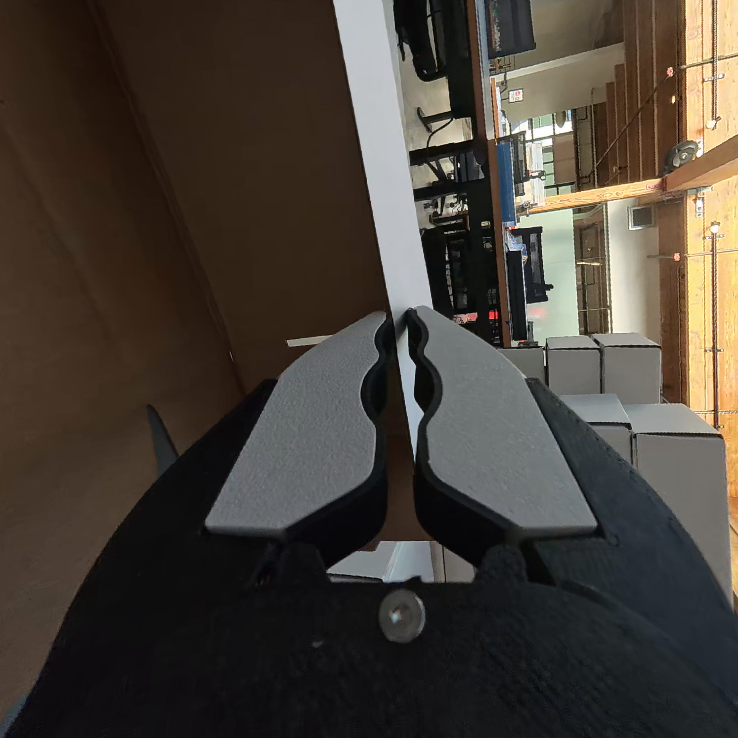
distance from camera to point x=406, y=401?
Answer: The camera is 0.147 m from point x=406, y=401.
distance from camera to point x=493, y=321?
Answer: The camera is 1.771 m from point x=493, y=321.
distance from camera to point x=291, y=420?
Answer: The camera is 0.087 m from point x=291, y=420.
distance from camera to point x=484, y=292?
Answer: The camera is 1.710 m from point x=484, y=292.
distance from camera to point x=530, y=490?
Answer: The camera is 0.069 m from point x=530, y=490.
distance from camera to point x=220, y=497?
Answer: The camera is 0.073 m from point x=220, y=497.
